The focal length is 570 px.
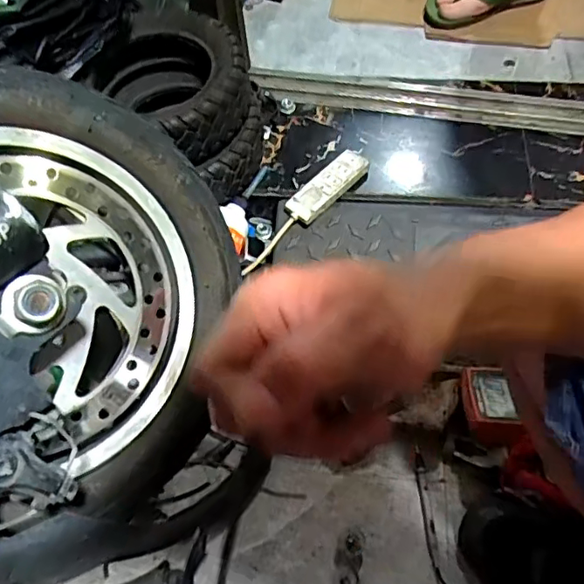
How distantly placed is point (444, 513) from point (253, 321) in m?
0.565

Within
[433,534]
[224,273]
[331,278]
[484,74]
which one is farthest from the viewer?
[484,74]

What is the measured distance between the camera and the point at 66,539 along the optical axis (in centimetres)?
26.7

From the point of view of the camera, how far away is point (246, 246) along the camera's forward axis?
2.737 feet

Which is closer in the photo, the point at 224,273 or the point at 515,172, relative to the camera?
the point at 224,273

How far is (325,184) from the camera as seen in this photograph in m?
0.835

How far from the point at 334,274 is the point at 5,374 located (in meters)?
0.138

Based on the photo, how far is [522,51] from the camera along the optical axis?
0.986 meters

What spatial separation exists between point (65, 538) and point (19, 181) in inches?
6.48

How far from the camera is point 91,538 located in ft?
0.896

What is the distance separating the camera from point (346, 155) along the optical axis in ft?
2.799

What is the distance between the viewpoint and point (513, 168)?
860mm

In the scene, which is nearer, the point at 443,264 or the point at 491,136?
the point at 443,264

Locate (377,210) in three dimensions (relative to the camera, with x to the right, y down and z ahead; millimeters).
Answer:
(130, -123, 849)

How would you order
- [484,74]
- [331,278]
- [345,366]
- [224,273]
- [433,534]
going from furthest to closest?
[484,74] > [433,534] > [224,273] > [331,278] > [345,366]

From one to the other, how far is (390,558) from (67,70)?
73.2cm

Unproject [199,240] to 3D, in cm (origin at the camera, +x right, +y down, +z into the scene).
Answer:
(-5.3, -3.0, 32.7)

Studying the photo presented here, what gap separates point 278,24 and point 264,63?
0.125m

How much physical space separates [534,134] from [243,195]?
0.479 meters

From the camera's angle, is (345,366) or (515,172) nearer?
(345,366)

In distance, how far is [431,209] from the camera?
84.0 cm

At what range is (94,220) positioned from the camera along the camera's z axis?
0.287m

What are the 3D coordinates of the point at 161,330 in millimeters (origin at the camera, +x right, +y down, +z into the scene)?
(-68, 20, 302)
